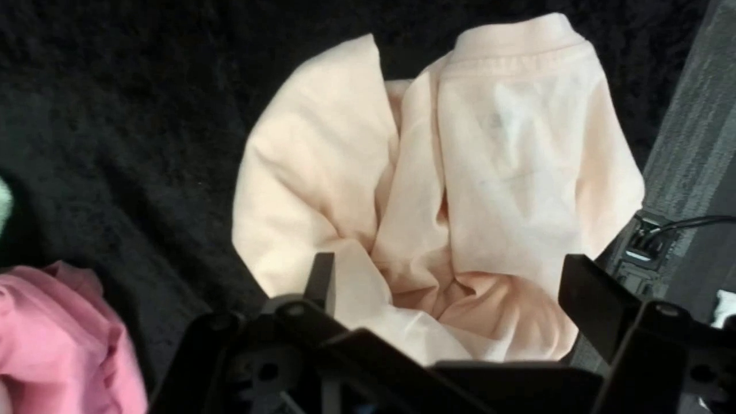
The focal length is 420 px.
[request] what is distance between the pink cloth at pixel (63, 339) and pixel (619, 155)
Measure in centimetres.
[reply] 32.2 centimetres
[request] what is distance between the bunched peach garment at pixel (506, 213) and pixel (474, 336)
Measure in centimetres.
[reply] 7.0 centimetres
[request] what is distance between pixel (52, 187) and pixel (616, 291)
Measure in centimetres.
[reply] 29.8 centimetres
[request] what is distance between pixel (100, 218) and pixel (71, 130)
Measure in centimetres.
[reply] 5.4 centimetres
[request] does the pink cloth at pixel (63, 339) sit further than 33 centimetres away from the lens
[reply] no
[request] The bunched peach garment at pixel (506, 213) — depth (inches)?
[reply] 8.4 inches
